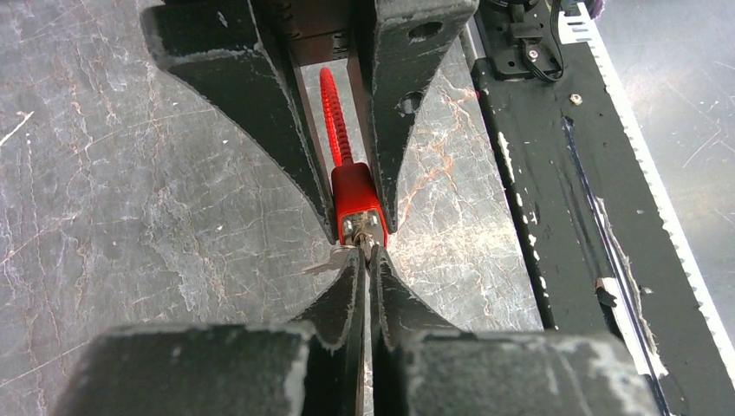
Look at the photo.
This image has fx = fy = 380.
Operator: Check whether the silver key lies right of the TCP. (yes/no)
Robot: no
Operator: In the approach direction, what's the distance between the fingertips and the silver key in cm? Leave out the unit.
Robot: 5.8
